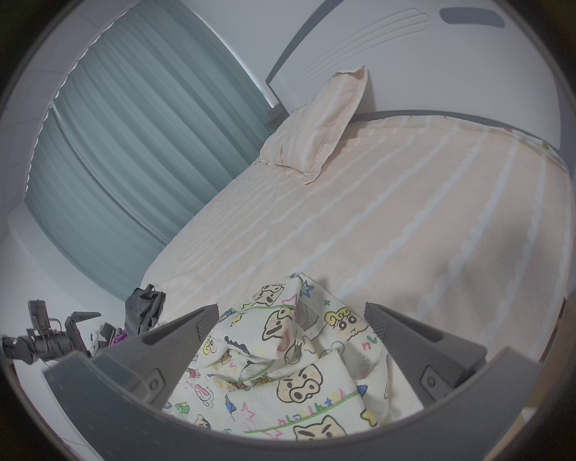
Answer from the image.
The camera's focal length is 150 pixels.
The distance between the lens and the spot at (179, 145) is 111.8 cm.
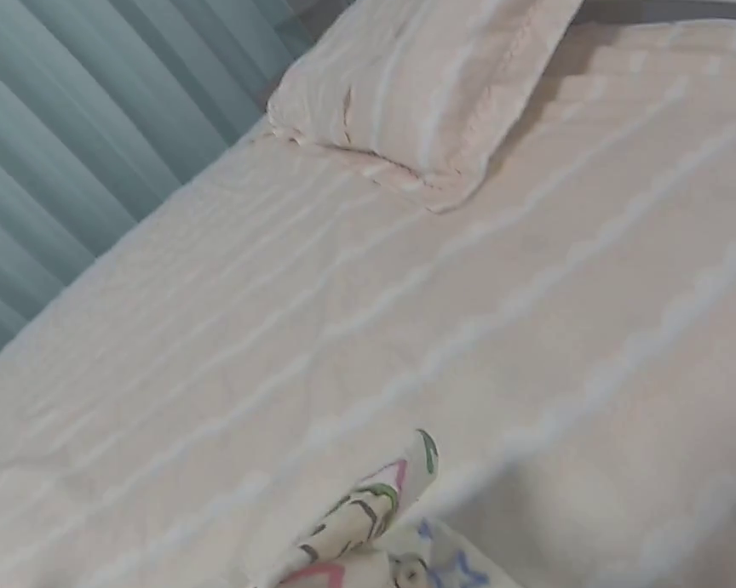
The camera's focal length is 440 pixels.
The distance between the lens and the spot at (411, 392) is 25.6 cm.
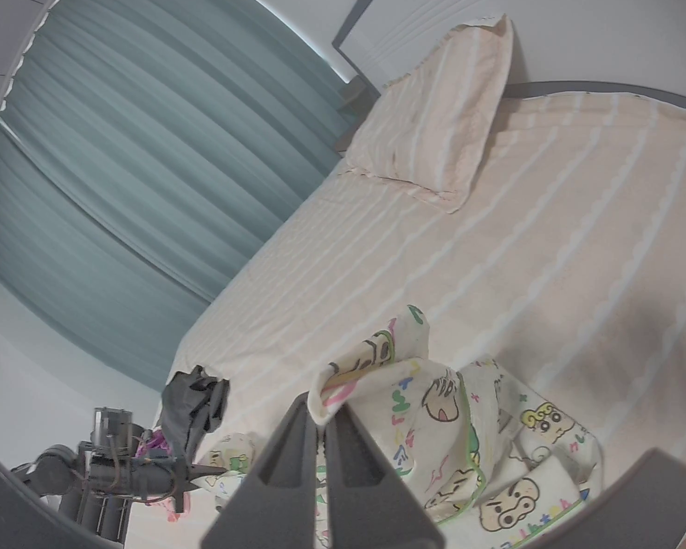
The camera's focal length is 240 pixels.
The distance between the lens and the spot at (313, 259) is 70.2 cm.
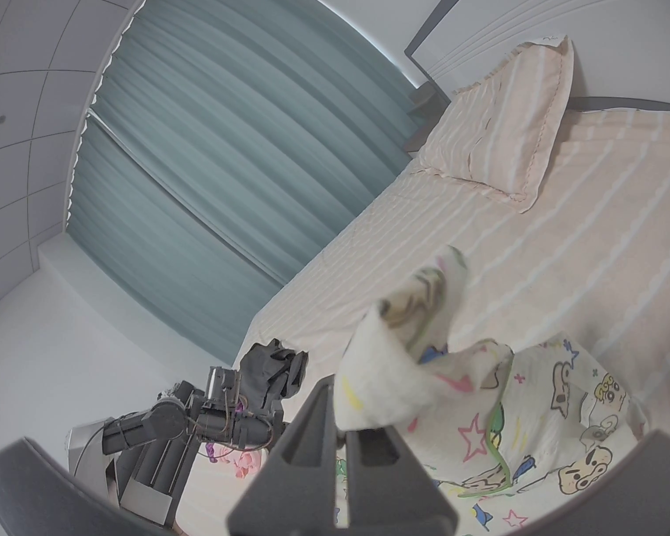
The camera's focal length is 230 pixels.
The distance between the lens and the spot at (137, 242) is 177.1 cm.
